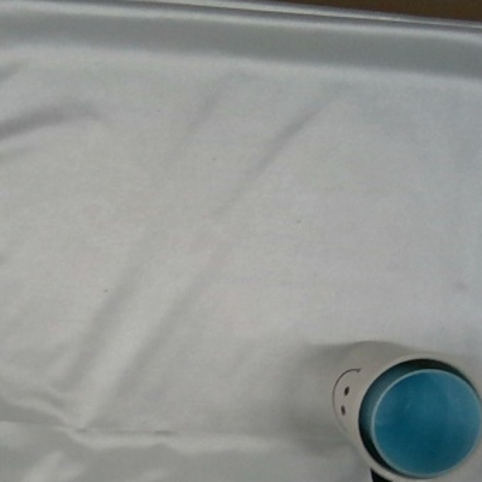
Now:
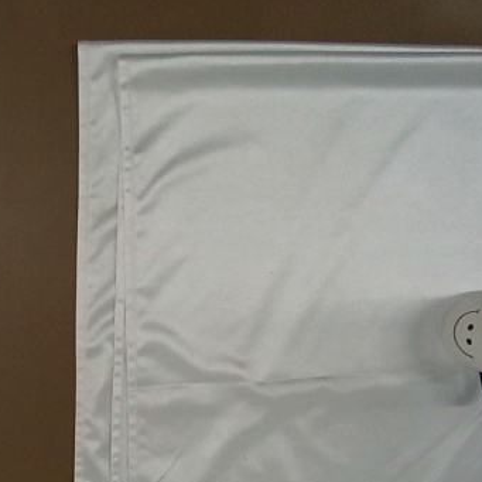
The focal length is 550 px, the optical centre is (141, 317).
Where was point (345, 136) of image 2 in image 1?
[216, 120]
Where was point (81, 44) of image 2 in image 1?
out of view
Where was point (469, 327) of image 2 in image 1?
[346, 390]
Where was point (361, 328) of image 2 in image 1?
[218, 374]
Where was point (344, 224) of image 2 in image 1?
[206, 235]
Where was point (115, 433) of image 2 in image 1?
out of view
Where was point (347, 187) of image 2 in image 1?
[213, 187]
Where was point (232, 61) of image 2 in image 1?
[71, 10]
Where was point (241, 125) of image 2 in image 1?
[79, 94]
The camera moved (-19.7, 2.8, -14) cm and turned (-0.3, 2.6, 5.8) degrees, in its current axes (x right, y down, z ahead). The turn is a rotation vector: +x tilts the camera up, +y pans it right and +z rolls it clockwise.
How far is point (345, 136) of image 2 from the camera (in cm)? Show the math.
Same point in image 1: (216, 120)
Lens distortion: small
With the camera's turn undone = (216, 120) rotated by (0.3, -2.6, -5.8) degrees = (171, 112)
Parallax in x = 171 - 345 = -174 px
Pixels from centre = 171 - 141 = 30 px
Depth = (focal length * move right - pixels from centre * move ahead) / parallax = (550 * (-19.7) - 30 * (-14)) / (-174) = (-10835 - (-420)) / (-174) = -10415 / (-174) = 59.9 cm
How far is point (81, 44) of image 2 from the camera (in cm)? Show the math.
Same point in image 1: out of view, so can't triangulate
Depth by eye: about 57.7 cm
